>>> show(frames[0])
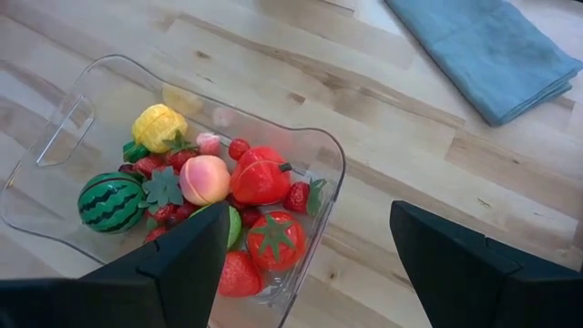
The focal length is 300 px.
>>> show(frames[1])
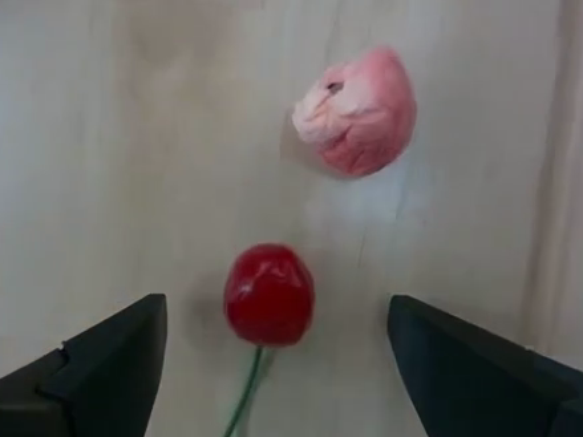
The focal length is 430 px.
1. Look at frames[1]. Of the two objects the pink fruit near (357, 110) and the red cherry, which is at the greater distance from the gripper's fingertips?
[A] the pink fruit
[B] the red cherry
A
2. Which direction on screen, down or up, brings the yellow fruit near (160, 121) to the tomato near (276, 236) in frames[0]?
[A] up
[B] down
B
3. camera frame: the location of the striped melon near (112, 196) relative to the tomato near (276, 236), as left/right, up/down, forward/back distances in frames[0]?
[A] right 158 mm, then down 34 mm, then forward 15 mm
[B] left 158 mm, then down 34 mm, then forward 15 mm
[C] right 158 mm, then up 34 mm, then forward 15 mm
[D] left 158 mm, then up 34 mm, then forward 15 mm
D
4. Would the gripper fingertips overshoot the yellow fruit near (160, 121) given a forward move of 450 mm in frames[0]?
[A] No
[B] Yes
B
